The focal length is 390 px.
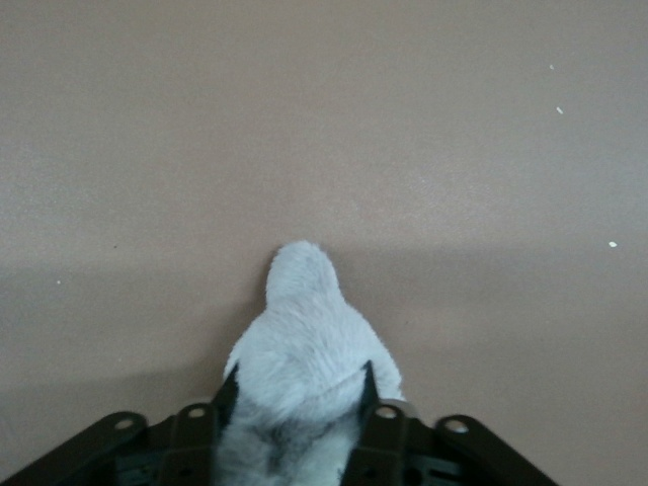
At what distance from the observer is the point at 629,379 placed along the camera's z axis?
23.1 centimetres

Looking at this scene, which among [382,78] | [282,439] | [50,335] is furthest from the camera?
[382,78]

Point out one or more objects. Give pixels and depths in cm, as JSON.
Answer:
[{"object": "grey plush", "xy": [303, 365], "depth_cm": 13.6}]

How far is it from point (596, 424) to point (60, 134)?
0.313m

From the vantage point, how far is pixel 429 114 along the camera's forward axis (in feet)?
0.654

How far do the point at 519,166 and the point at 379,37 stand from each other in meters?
0.101

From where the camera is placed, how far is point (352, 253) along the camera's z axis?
7.48 inches

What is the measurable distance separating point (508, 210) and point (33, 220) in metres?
0.224

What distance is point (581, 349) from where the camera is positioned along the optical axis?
22.3 cm

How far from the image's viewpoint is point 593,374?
0.225m

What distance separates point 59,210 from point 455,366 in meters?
0.198

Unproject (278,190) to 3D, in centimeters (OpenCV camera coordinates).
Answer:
(-2.2, -2.6, 18.1)

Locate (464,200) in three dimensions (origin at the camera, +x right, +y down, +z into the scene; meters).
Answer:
(0.071, -0.024, 0.204)

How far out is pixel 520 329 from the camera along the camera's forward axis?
21.3 centimetres

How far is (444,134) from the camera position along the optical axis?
201 mm

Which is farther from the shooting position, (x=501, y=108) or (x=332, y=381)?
(x=501, y=108)

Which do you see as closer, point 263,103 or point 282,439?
point 282,439

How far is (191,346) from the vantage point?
0.173 meters
